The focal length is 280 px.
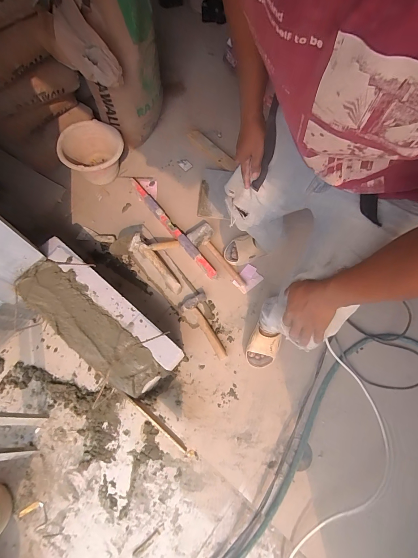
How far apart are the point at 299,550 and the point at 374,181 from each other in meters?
1.080

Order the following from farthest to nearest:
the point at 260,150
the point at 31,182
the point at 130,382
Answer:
the point at 31,182, the point at 130,382, the point at 260,150

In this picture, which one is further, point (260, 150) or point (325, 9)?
point (260, 150)

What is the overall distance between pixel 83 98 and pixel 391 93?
1.485 meters

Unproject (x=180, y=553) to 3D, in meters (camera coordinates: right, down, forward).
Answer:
(-0.088, 0.836, 0.853)

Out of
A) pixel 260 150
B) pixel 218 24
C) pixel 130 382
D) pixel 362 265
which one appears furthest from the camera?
pixel 218 24

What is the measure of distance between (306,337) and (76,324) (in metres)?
0.650

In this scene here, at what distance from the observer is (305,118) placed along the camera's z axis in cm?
26.7

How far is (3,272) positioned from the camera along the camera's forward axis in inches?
31.50

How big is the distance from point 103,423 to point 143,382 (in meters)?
0.289

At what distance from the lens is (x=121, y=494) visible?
2.945 ft

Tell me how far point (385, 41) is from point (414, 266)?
0.239m

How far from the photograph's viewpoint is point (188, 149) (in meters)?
1.342

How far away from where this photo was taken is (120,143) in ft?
3.711

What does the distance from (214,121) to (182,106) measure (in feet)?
0.605

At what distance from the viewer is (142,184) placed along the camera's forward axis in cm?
126.8

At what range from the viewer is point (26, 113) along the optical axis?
1.065 meters

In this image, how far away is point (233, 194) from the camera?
2.496ft

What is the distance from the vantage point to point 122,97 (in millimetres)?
1080

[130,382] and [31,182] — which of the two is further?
[31,182]

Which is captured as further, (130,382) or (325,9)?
(130,382)

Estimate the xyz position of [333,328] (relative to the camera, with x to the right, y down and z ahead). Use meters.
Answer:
(0.259, 0.103, 0.579)

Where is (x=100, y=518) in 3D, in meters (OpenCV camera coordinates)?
(-0.338, 0.747, 0.872)
